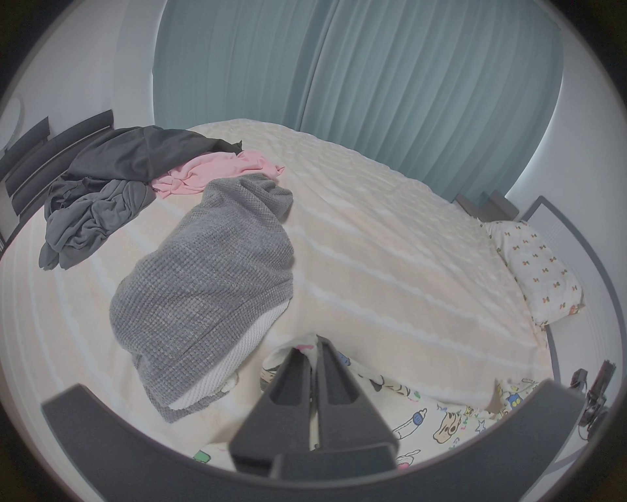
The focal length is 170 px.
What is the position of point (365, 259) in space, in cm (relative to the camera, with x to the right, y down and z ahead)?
(8.7, 1.4, 27.3)

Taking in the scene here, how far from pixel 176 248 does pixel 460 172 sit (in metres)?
1.559

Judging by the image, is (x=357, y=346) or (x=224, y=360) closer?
(x=224, y=360)

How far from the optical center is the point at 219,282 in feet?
0.364

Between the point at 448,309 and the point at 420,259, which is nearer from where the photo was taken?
the point at 448,309

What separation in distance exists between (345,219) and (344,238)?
54 mm

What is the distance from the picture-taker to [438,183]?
3.412 feet

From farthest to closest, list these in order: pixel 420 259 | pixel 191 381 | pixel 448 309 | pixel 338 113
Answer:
pixel 338 113, pixel 420 259, pixel 448 309, pixel 191 381

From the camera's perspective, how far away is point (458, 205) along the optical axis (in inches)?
41.67

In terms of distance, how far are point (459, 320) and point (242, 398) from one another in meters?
0.347

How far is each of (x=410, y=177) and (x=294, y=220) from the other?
1197 mm

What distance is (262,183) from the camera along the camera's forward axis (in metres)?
0.256

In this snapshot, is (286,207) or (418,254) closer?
(286,207)

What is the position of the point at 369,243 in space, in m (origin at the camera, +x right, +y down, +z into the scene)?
(0.106, -0.014, 0.304)

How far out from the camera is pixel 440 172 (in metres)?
0.983

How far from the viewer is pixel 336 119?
943 millimetres

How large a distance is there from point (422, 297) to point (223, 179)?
1.135 ft

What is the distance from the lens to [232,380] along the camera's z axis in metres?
0.117

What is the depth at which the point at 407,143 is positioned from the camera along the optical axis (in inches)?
36.59

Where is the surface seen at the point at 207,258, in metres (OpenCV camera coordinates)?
(-0.077, 0.005, 0.112)

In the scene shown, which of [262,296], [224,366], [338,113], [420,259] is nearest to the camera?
[224,366]

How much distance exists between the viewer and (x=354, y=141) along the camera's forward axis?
102.0 centimetres

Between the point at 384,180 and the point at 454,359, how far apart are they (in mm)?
628
